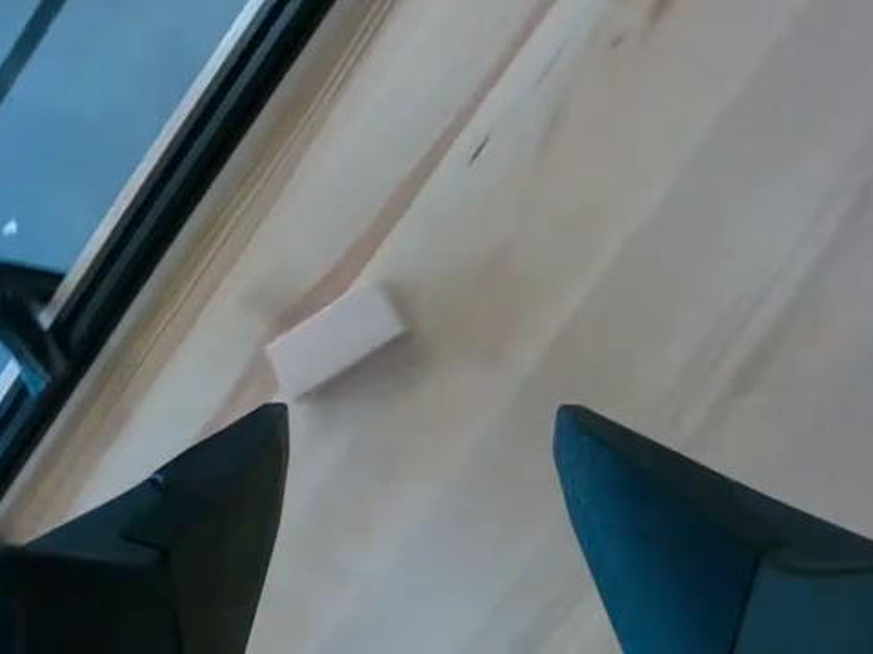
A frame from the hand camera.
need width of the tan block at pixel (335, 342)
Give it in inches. Approx. 1.2 inches.
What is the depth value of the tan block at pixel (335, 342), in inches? Approx. 10.4 inches.
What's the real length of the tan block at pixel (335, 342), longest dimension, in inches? Approx. 2.5 inches.
